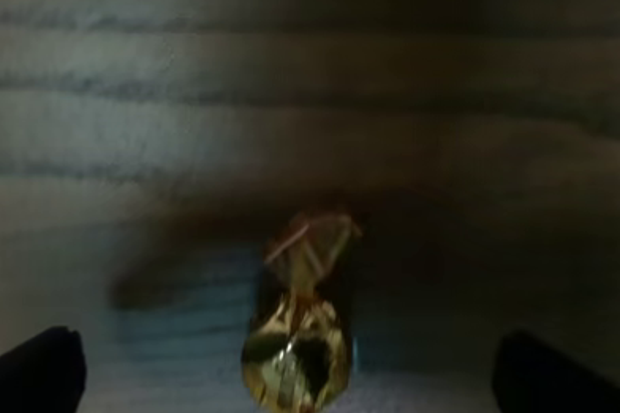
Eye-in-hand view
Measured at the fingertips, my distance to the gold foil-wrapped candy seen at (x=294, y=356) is 0.2 in.
